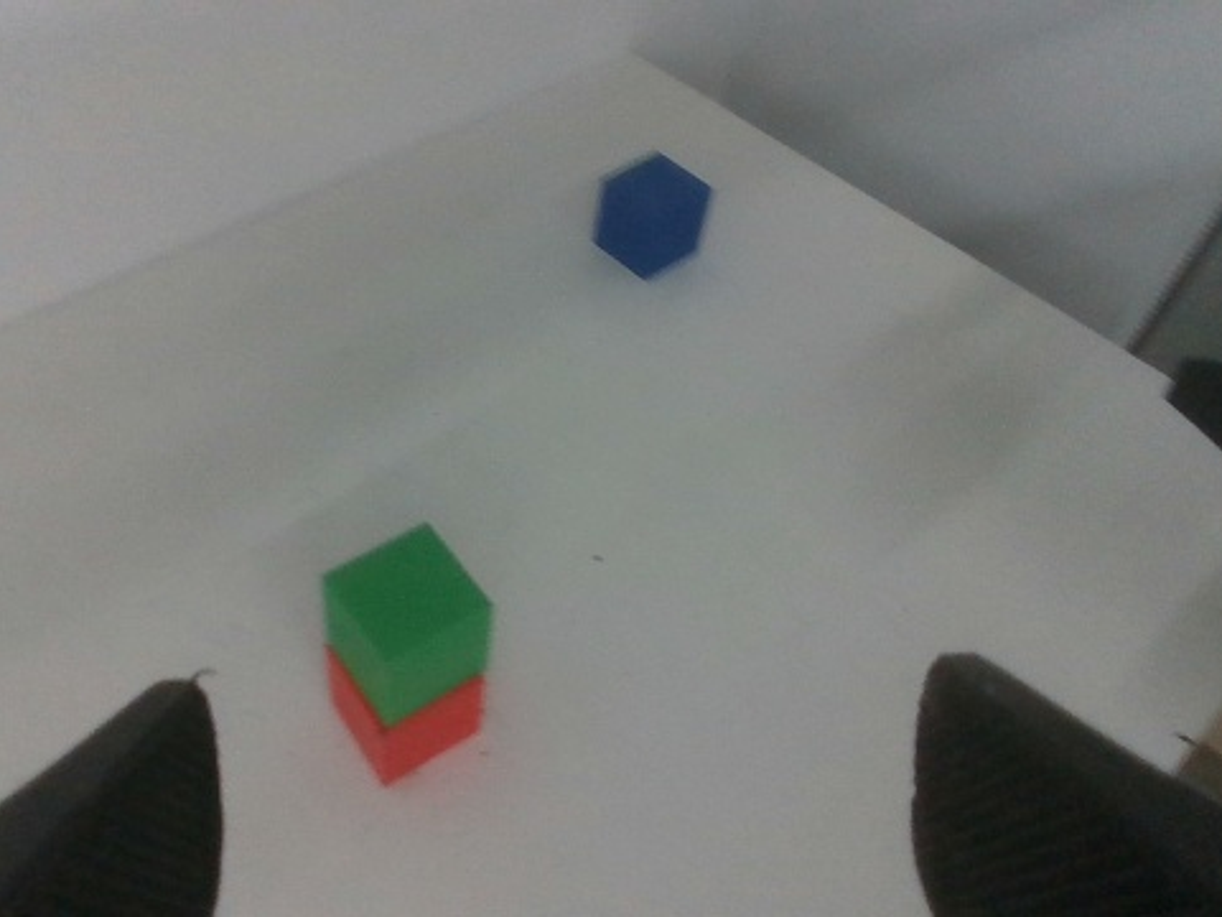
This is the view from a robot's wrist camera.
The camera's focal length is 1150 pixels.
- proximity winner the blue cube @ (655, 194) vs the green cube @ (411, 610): the green cube
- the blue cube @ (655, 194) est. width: 7 cm
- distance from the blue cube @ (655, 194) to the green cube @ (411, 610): 37 cm
